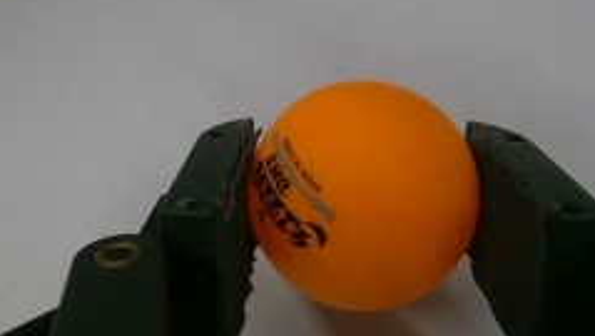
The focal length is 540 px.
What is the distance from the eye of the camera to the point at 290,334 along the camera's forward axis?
12.1 centimetres

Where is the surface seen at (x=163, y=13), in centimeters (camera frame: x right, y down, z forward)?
(-4.2, -4.8, 16.6)

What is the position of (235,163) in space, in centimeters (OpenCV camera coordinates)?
(-0.9, -0.1, 7.9)

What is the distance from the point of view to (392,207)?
0.221ft

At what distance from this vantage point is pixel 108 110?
0.151 m

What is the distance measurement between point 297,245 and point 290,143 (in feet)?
0.044

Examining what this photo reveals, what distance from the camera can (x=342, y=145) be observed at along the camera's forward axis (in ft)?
0.227

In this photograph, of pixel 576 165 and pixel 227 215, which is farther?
pixel 576 165

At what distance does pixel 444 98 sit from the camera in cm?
14.4

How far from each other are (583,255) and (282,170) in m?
0.038

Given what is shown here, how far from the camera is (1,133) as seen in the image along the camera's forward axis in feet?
0.493

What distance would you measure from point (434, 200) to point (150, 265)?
0.036 meters

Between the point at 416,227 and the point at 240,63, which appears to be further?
the point at 240,63

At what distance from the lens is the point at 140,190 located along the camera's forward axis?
139mm

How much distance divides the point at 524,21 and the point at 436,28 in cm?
2.5

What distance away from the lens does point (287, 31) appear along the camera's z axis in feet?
0.522

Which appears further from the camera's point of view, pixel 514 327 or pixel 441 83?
pixel 441 83
